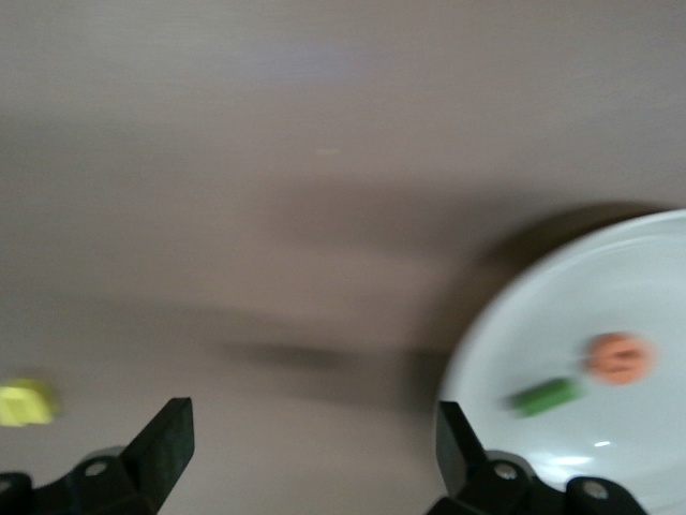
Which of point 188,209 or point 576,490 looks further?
point 188,209

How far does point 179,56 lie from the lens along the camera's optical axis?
0.169 m

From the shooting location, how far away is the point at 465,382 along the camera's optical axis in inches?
7.80

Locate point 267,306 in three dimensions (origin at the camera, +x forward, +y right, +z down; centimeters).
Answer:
(20.4, -3.8, 2.3)

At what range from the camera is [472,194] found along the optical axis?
0.185m

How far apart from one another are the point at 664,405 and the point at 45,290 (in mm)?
319

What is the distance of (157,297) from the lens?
20.4cm

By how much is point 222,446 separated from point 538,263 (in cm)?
19.2

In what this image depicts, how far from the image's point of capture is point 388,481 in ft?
0.777

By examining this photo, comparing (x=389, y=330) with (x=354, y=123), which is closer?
(x=354, y=123)

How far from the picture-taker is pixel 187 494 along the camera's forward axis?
0.796 feet

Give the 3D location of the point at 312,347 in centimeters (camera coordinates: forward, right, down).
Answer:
(21.1, -1.7, 4.5)

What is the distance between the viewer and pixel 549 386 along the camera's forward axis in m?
0.207

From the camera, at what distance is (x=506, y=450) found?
22.0 centimetres

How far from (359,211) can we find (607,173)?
0.110m

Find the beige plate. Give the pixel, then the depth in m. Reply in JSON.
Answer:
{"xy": [515, 323], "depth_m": 0.193}

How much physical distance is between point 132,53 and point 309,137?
80 mm

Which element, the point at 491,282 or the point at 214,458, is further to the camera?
the point at 214,458
